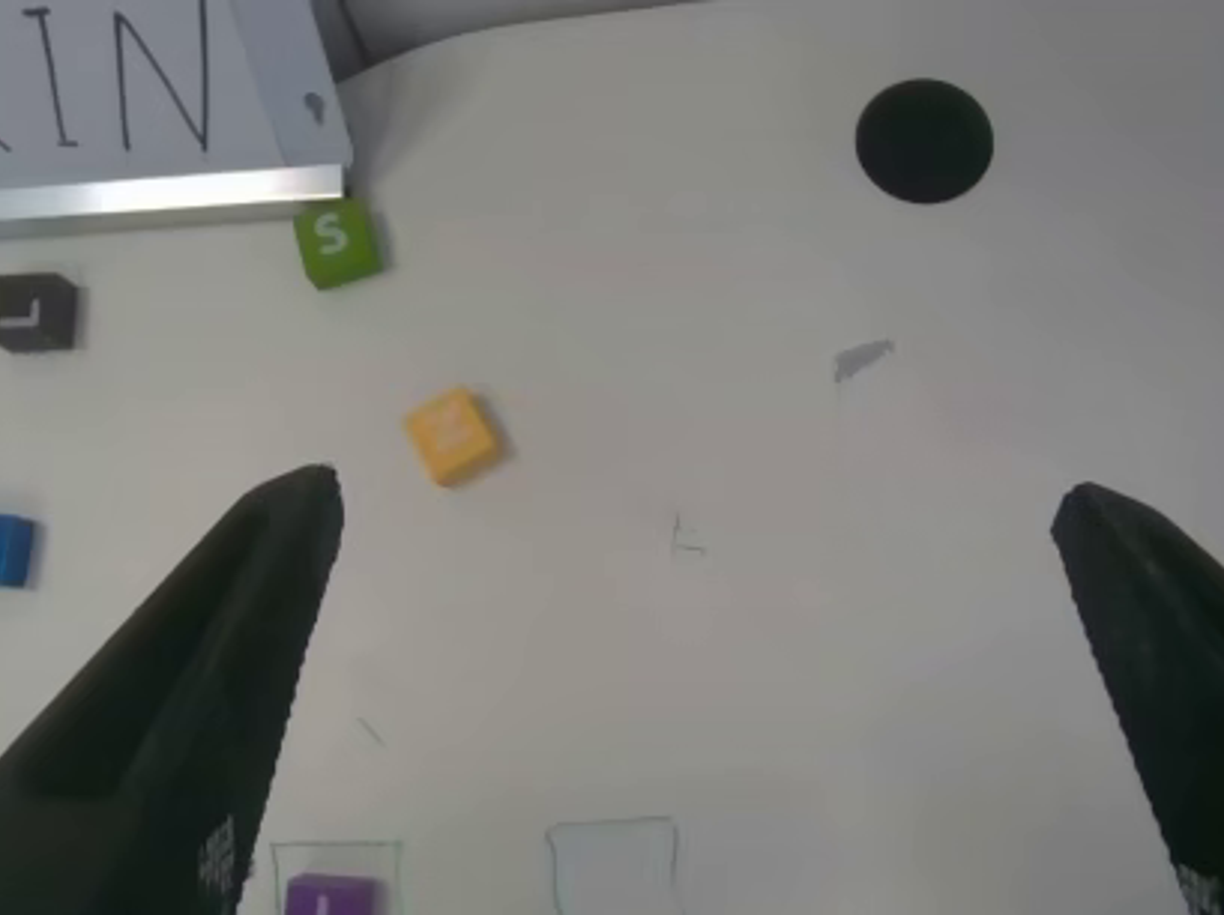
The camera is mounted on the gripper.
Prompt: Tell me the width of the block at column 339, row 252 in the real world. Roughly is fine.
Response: The block at column 339, row 252: about 0.03 m.

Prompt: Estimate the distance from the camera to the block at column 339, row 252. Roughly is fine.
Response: Roughly 0.41 m.

